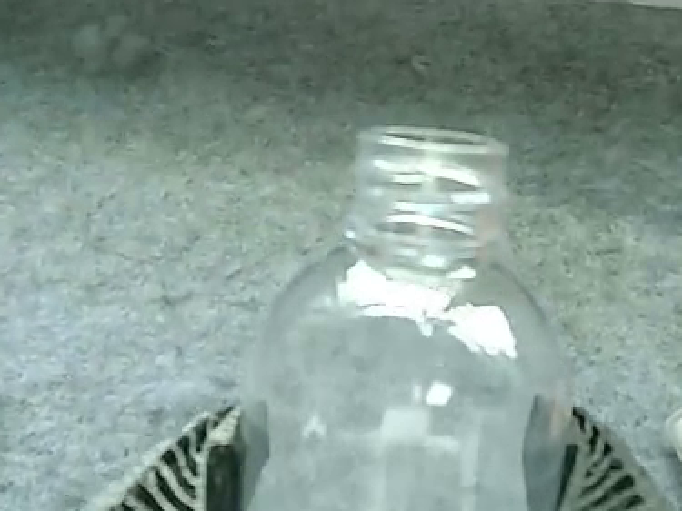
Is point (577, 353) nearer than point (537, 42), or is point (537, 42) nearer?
point (577, 353)

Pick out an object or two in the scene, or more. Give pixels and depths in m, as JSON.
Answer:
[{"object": "open bottle", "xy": [402, 353], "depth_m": 0.125}]

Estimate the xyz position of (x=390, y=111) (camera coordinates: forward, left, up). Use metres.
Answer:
(0.363, -0.022, 0.064)

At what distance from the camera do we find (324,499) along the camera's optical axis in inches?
4.98

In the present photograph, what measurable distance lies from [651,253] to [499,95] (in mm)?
109

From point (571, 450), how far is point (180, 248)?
215mm

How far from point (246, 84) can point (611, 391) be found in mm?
223

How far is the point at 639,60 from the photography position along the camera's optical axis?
1.212 feet

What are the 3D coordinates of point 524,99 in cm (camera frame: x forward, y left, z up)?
(36.0, -8.1, 6.9)

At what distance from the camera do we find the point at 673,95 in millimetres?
351

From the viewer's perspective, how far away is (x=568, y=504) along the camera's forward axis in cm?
11.9

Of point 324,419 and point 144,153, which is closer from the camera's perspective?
point 324,419

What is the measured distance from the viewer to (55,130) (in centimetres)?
37.6

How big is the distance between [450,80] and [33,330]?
0.21 metres

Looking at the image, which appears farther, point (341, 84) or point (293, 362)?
point (341, 84)

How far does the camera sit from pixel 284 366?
13.0 centimetres

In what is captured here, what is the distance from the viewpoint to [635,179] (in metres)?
0.32

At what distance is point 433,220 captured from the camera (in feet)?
0.43
